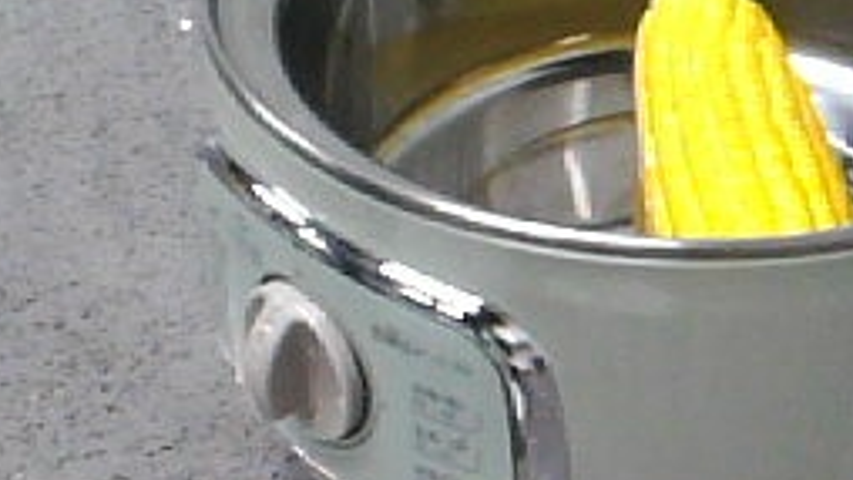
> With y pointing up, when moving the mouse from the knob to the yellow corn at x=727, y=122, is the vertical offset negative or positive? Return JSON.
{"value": "positive"}
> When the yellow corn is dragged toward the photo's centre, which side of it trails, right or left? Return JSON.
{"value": "right"}
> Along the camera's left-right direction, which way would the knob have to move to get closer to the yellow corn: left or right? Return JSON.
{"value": "right"}
